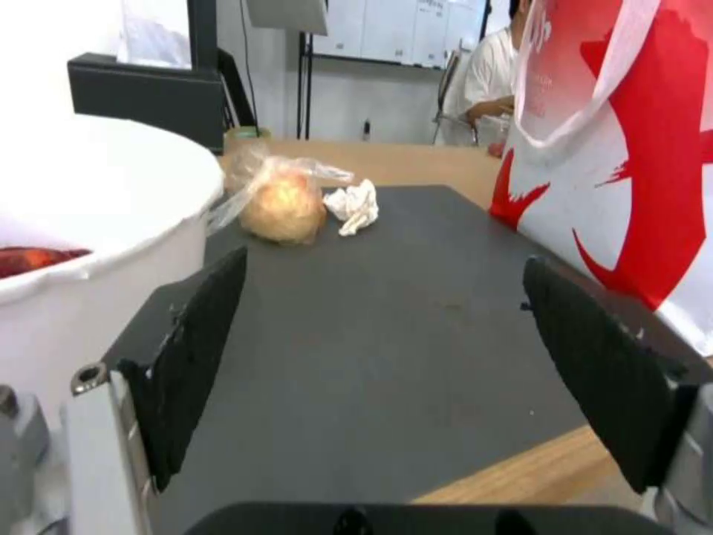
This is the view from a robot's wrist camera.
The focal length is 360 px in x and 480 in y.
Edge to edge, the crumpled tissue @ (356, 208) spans 5.3 cm.
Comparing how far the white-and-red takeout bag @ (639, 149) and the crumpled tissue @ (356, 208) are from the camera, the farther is the crumpled tissue.
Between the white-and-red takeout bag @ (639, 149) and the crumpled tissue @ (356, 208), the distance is 27.1 cm.
